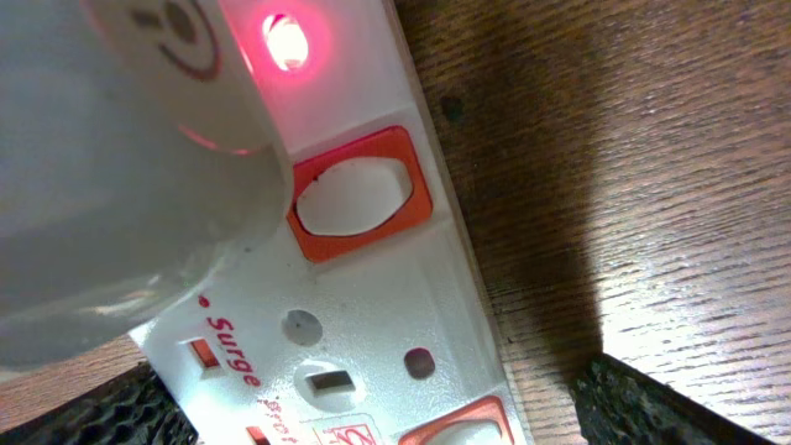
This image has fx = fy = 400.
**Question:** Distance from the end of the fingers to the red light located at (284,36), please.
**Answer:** 2.9 in away.

